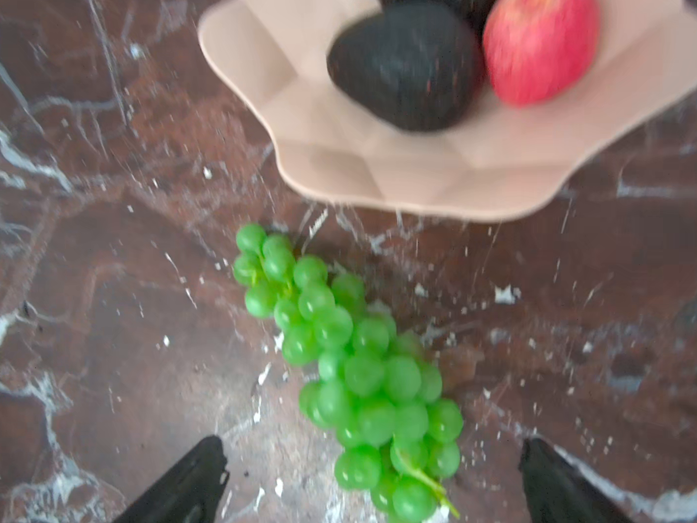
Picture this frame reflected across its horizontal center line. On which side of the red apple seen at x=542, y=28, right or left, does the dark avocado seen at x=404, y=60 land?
Left
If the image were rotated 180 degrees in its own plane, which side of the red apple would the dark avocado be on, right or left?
Right
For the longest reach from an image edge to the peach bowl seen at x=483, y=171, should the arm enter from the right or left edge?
Left
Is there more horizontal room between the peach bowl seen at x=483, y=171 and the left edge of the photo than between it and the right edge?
Yes
